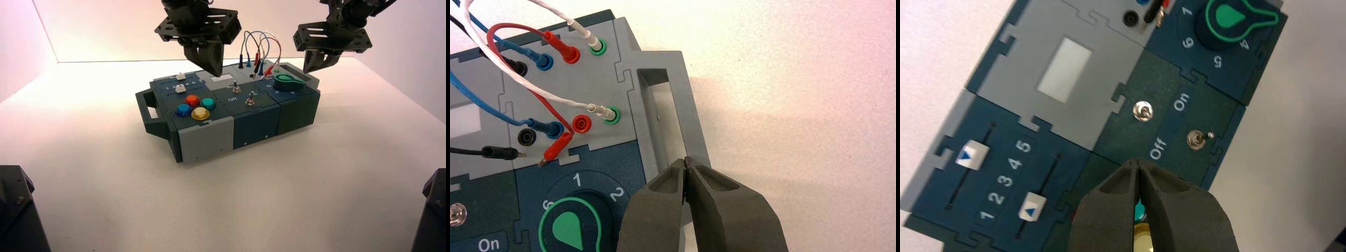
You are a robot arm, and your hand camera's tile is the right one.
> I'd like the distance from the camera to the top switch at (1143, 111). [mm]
194 mm
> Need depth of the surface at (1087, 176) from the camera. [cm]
18.7 cm
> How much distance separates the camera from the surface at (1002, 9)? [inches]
7.1 in
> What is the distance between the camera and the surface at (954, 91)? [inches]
6.8 in
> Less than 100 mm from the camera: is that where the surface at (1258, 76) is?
No
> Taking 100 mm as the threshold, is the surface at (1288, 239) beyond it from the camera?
Yes
